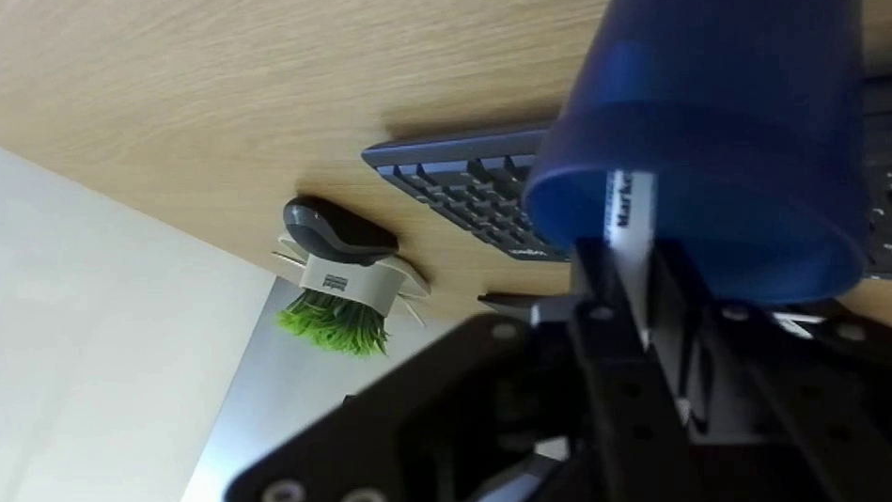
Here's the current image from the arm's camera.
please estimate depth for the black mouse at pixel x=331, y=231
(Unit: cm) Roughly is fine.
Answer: 54
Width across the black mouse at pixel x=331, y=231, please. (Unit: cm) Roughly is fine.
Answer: 4
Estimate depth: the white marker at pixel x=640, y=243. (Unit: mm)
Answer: 158
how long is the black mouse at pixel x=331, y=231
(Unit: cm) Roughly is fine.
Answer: 9
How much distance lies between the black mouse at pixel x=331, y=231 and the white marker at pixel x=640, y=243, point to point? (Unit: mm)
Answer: 419
